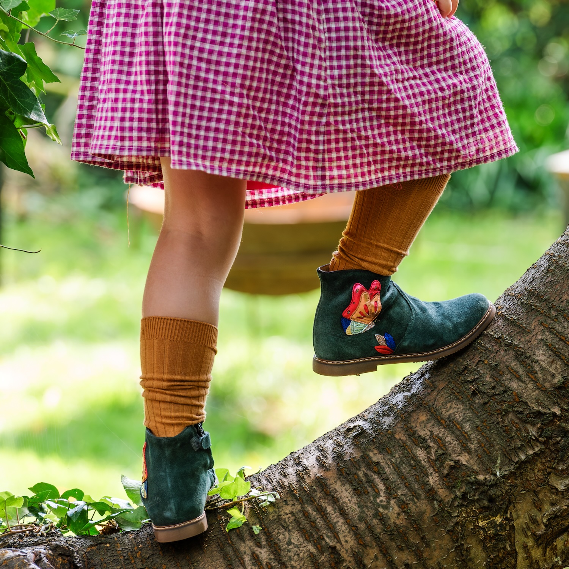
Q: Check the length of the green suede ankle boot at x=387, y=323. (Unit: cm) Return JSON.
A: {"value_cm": 19.1}
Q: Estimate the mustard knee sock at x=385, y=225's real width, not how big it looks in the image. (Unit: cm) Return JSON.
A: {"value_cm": 8.6}
